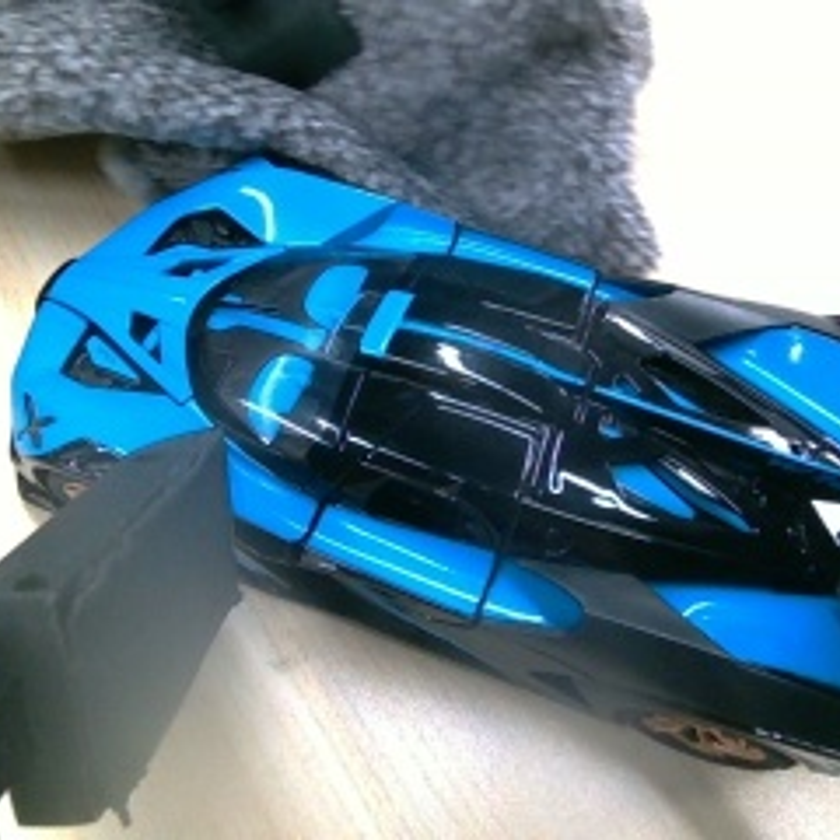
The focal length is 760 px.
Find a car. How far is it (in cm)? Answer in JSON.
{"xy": [547, 446], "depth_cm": 9.7}
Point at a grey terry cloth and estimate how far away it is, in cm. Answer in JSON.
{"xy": [470, 117], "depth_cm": 13.3}
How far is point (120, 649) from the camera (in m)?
0.065
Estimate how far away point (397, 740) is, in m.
0.110
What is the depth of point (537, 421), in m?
0.098
